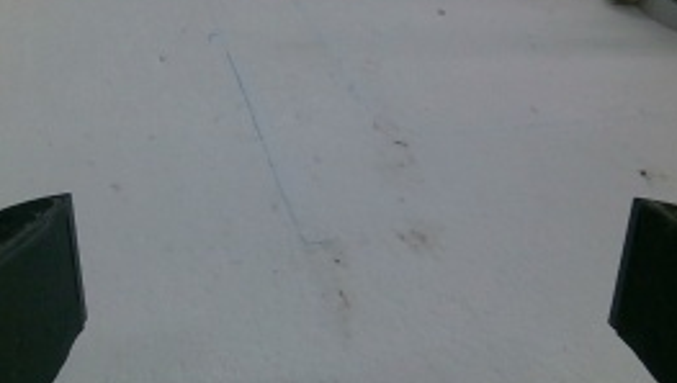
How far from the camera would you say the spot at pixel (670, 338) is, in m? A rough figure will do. Estimated at 0.09 m.
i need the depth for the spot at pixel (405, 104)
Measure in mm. Depth: 276 mm.
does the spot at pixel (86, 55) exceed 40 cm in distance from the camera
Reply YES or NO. NO
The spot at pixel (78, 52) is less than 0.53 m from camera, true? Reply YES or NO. YES
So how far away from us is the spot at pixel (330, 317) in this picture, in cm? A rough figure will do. I'd estimate 18 cm.
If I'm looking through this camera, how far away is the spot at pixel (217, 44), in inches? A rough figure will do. The spot at pixel (217, 44) sits about 11 in away.
